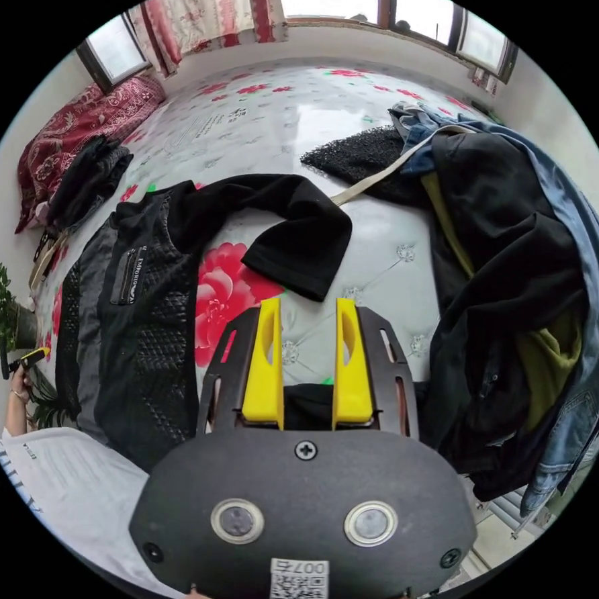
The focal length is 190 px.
[INFO] farther target (pixel x=343, y=158, pixel x=391, y=436): Pixel x=343, y=158
[INFO] distance from camera to pixel x=180, y=187: 330 millimeters
[INFO] pixel x=383, y=155 ↔ pixel x=235, y=162 distance: 350 millimeters
[INFO] distance between pixel x=452, y=204 and pixel x=391, y=436: 361 millimeters
[INFO] pixel x=146, y=371 z distance from camera: 252 millimeters
[INFO] est. distance pixel x=146, y=371 to pixel x=180, y=187: 383 millimeters
[INFO] closest between pixel x=452, y=204 and pixel x=383, y=155: Pixel x=452, y=204
